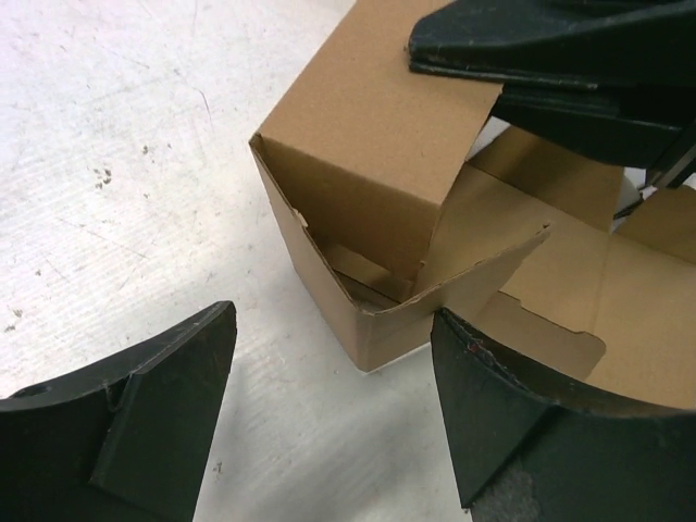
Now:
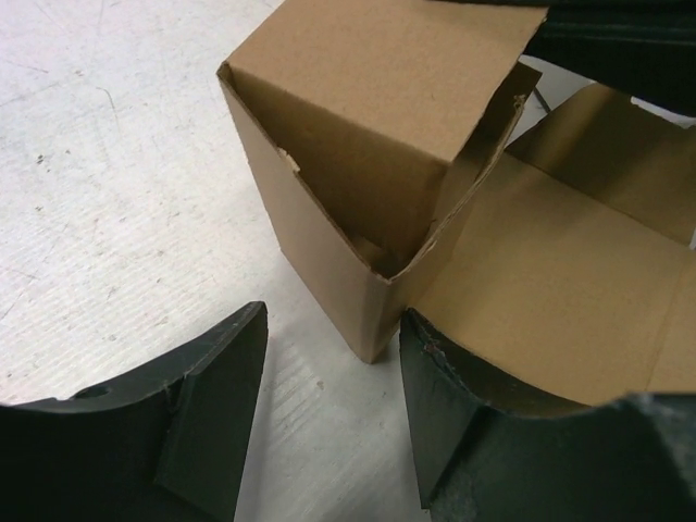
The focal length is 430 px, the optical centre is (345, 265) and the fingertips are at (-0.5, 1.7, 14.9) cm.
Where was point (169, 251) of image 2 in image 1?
[257, 247]
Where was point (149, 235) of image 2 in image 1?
[241, 230]
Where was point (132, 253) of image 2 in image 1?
[226, 245]
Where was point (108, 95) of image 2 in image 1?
[203, 96]
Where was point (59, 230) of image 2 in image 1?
[164, 216]
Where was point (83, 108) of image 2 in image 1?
[181, 106]
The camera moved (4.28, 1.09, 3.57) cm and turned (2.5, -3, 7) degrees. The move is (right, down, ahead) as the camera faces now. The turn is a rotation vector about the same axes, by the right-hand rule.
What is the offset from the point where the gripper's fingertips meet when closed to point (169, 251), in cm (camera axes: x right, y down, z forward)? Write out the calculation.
Same point in image 1: (257, 247)
Lens distortion: small
Without the rotation = (257, 247) rotated by (-2.5, 3, -7) degrees = (280, 275)
Disparity in x = 280 − 169 = 111 px
Pixels from centre = 280 − 345 = -65 px
Depth = (focal length × move right − pixels from centre × move ahead) ÷ disparity = (430 × 4.28 − (-65) × 3.57) ÷ 111 = (1840.4 − (-232.05)) ÷ 111 = 2072.45 ÷ 111 = 18.7 cm
Right of the camera = (x − centre x) × depth ÷ focal length = (169 − 345) × 18.7 ÷ 430 = -7.7 cm
Down from the camera = (y − centre y) × depth ÷ focal length = (251 − 265) × 18.7 ÷ 430 = -0.6 cm
Offset = (right, down, depth) − fingertips = (-7.7, -0.6, 18.7) − (-0.5, 1.7, 14.9) = (-7.2, -2.3, 3.8) cm
Is that point where the fingertips would close? no
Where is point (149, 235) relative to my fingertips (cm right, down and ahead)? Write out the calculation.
Same point in image 1: (241, 230)
Lens distortion: small
Without the rotation = (241, 230) rotated by (-2.5, 3, -7) degrees = (262, 260)
Disparity in x = 262 − 149 = 113 px
Pixels from centre = 262 − 345 = -83 px
Depth = (focal length × move right − pixels from centre × move ahead) ÷ disparity = (430 × 4.28 − (-83) × 3.57) ÷ 113 = (1840.4 − (-296.31)) ÷ 113 = 2136.71 ÷ 113 = 18.9 cm
Right of the camera = (x − centre x) × depth ÷ focal length = (149 − 345) × 18.9 ÷ 430 = -8.6 cm
Down from the camera = (y − centre y) × depth ÷ focal length = (235 − 265) × 18.9 ÷ 430 = -1.3 cm
Offset = (right, down, depth) − fingertips = (-8.6, -1.3, 18.9) − (-0.5, 1.7, 14.9) = (-8.1, -3.0, 4.0) cm
Is that point where the fingertips would close? no
